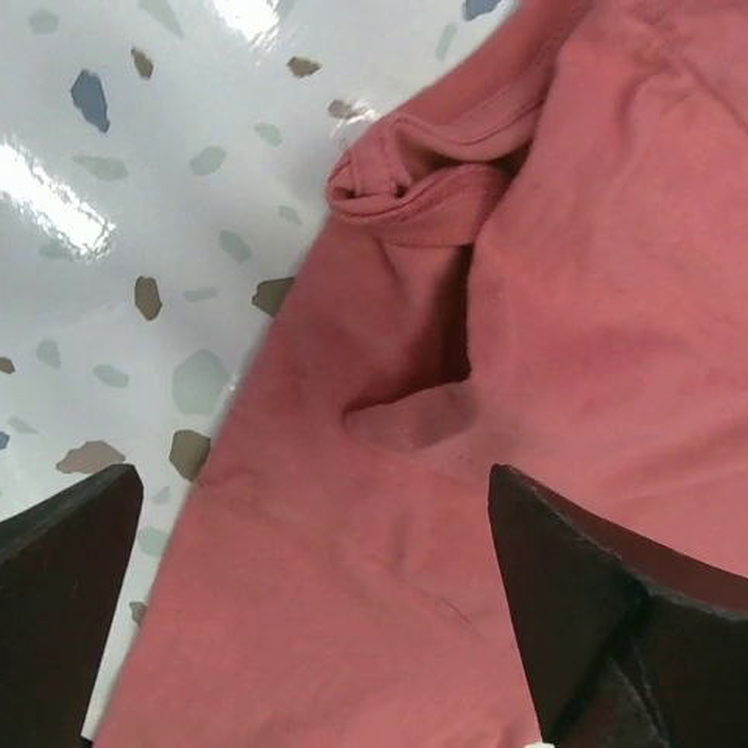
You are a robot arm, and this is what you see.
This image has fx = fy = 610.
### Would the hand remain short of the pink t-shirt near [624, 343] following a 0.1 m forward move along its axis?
no

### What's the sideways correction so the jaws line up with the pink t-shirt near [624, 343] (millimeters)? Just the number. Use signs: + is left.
-109

